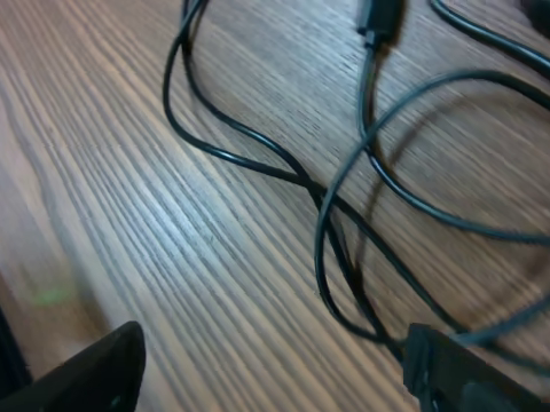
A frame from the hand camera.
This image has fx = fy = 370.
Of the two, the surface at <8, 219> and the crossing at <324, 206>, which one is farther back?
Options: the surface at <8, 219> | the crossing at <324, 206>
the surface at <8, 219>
